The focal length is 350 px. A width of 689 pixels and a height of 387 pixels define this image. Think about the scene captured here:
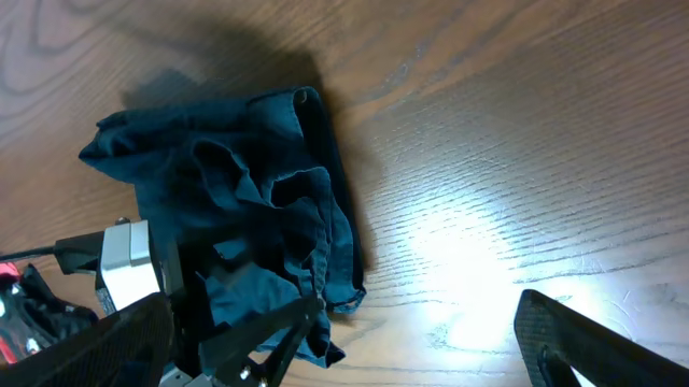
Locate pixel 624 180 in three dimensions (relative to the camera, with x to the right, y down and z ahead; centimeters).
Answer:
(18.0, -0.8, 21.9)

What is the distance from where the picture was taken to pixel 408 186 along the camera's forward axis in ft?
0.924

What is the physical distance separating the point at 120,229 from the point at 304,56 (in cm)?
18.1

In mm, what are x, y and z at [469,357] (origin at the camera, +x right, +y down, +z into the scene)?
(117, 151, 316)

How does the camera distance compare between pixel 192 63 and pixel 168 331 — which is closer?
pixel 168 331

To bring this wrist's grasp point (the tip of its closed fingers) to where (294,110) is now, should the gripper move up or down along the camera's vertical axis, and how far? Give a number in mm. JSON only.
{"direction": "up", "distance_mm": 93}

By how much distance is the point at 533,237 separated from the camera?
10.04 inches

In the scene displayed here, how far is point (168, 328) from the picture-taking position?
3.67 inches

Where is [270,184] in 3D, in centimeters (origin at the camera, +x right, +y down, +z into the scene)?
(-5.0, -0.5, 24.6)

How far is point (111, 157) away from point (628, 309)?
43.5 centimetres

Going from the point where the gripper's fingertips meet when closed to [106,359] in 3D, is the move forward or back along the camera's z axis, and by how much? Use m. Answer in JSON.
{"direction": "back", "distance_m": 0.026}

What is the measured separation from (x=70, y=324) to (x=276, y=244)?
596 millimetres

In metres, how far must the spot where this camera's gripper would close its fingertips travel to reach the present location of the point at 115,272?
0.145

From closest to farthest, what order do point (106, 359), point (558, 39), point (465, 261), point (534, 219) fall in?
point (106, 359), point (558, 39), point (534, 219), point (465, 261)

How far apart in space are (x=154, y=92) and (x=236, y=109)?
0.134 metres

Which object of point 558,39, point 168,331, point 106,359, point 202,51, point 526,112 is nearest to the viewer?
point 106,359

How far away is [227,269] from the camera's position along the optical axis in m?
0.295

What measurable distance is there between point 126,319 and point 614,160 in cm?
26.5

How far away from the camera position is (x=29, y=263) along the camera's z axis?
2.152ft

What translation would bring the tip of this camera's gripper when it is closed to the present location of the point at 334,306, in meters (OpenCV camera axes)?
(-0.006, 0.070, 0.223)

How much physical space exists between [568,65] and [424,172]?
11.4cm

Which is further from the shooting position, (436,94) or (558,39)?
(436,94)

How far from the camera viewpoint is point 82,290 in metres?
0.602

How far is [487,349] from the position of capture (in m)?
0.306

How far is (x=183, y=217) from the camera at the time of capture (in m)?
0.346

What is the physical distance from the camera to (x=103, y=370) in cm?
6.9

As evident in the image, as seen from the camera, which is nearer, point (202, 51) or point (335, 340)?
point (202, 51)
